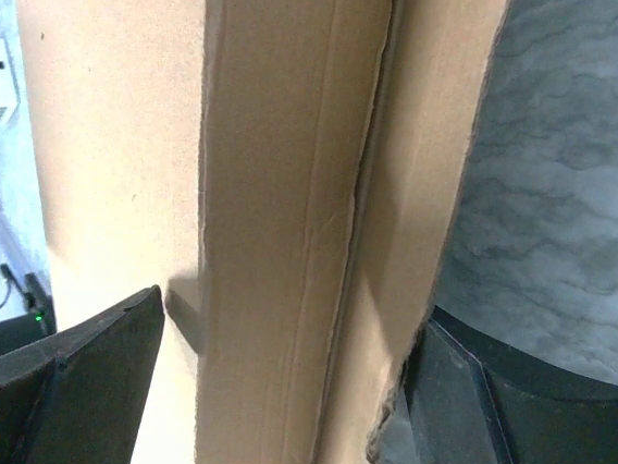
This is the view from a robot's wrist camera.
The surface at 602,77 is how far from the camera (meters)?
0.107 m.

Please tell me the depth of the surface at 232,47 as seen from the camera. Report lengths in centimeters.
9.8 cm.

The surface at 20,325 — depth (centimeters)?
55.3 cm.

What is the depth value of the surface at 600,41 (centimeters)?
10.6 cm.

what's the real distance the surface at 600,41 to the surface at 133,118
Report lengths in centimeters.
12.0 cm.

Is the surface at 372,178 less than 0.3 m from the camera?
Yes.

